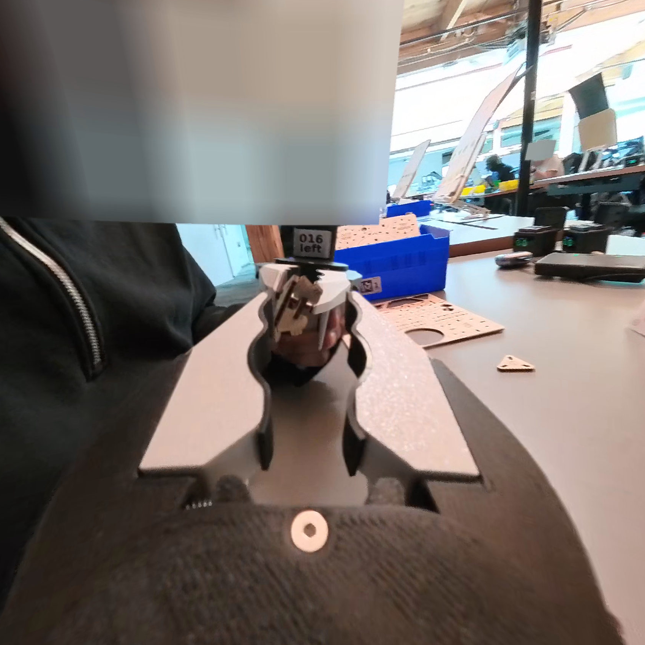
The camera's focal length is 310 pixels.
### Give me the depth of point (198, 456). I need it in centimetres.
6.4 centimetres

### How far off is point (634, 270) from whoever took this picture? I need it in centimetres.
43.1 centimetres

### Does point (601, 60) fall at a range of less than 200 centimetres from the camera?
no

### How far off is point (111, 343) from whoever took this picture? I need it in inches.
9.6 inches

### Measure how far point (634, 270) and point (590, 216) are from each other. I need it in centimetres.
317.1 centimetres

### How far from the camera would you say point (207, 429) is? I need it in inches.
2.7 inches

